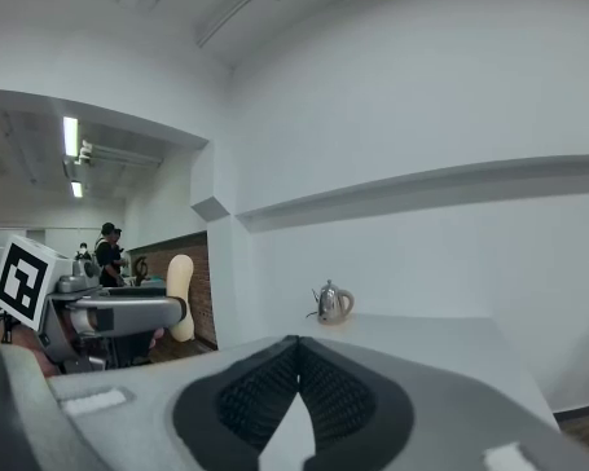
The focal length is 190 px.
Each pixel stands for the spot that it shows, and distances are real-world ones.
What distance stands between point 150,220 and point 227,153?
2.612 m

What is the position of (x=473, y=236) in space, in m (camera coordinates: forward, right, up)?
(0.716, 0.819, 0.003)

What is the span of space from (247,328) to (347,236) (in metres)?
1.057

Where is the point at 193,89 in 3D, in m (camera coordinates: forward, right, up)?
(1.327, -0.837, 1.211)

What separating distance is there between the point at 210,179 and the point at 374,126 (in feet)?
3.833

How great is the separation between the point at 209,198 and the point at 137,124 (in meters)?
0.770

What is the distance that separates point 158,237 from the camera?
2769mm

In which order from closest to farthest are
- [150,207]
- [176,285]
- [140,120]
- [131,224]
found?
[176,285], [140,120], [150,207], [131,224]

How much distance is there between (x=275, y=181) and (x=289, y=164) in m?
0.143

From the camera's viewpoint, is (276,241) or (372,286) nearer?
(372,286)

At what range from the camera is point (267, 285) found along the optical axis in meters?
1.463

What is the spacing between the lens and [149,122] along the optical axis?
1100 mm

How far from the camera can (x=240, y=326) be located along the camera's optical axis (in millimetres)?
1400

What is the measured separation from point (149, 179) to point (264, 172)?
3343 millimetres

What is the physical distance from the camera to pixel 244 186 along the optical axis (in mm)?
1406

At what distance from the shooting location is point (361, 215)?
1.045 meters

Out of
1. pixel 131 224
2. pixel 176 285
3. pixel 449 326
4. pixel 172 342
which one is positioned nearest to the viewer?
pixel 176 285

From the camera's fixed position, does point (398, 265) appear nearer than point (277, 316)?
Yes

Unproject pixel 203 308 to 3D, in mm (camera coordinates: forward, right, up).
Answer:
(2107, -1066, -851)

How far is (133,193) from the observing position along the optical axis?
4.176 m

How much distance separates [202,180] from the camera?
1.477 m

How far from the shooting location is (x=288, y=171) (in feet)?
3.825
